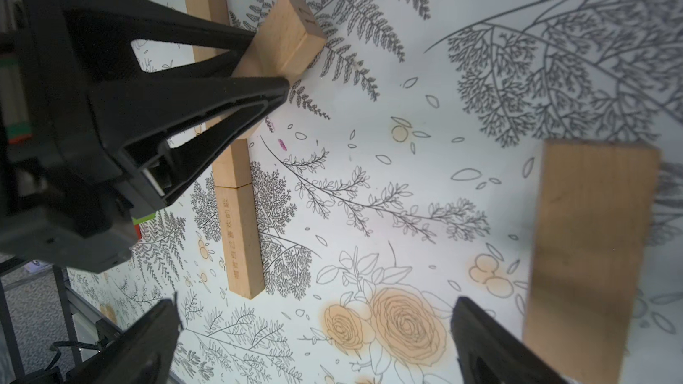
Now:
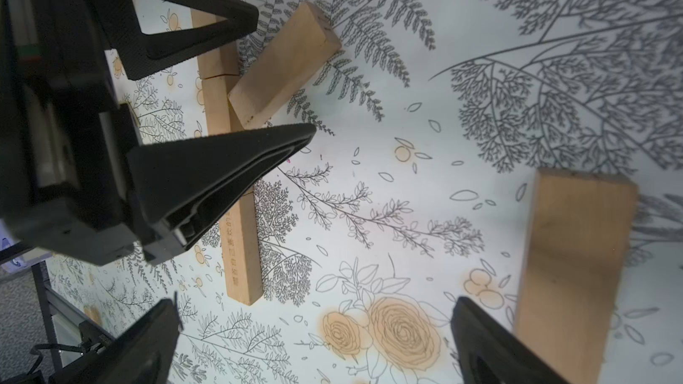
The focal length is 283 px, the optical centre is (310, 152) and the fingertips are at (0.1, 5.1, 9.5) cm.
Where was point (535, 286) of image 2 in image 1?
[545, 270]
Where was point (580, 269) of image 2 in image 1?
[596, 250]
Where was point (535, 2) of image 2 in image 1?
out of view
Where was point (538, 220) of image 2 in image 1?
[546, 198]
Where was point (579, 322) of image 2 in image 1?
[596, 311]
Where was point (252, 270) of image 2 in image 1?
[253, 263]
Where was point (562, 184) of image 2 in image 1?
[572, 155]
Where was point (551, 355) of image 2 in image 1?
[563, 349]
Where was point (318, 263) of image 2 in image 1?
[318, 254]
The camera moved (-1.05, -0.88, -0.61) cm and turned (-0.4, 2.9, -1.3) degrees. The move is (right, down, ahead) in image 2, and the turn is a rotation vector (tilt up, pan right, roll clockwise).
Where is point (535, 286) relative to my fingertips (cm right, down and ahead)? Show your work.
Same point in image 1: (545, 270)
Lens distortion: small
Without the rotation = (545, 270) rotated by (0.4, -2.9, 1.3) degrees = (519, 268)
Disparity in y = 268 - 286 = -18 px
Pixels from centre = 268 - 152 = 116 px
Depth = (focal length * move down - pixels from centre * move ahead) / disparity = (283 * (-0.88) - 116 * (-0.61)) / (-18) = (-249.04 - (-70.76)) / (-18) = -178.28 / (-18) = 9.9 cm
Right of the camera ~ 7.9 cm
Down from the camera ~ 4.4 cm
Offset = (right, down, depth) - fingertips = (7.9, 4.4, 9.9) - (0.1, 5.1, 9.5) = (7.8, -0.7, 0.4) cm
Is that point where the fingertips would close? no
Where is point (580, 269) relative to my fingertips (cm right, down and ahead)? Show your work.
Same point in image 1: (596, 250)
Lens distortion: small, but non-square pixels can throw off triangulation
Depth ~ 9.9 cm
Right of the camera ~ 9.5 cm
Down from the camera ~ 3.9 cm
Offset = (right, down, depth) - fingertips = (9.5, 3.9, 9.9) - (0.1, 5.1, 9.5) = (9.4, -1.2, 0.4) cm
Is that point where the fingertips would close? no
